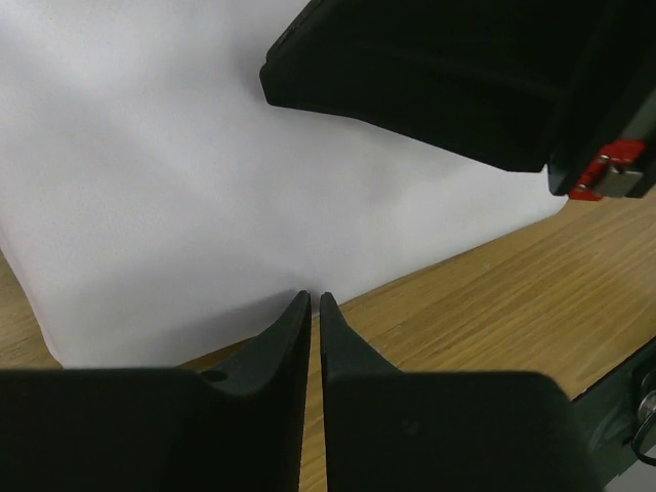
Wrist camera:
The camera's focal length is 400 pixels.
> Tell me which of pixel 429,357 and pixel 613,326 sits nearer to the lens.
pixel 429,357
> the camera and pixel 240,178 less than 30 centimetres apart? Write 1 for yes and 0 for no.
1
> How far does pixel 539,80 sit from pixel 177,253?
11.1 centimetres
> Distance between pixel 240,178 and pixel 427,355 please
13.0 centimetres
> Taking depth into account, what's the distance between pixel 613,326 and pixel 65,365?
32.9 centimetres
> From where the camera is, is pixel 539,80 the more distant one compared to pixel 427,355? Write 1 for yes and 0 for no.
0
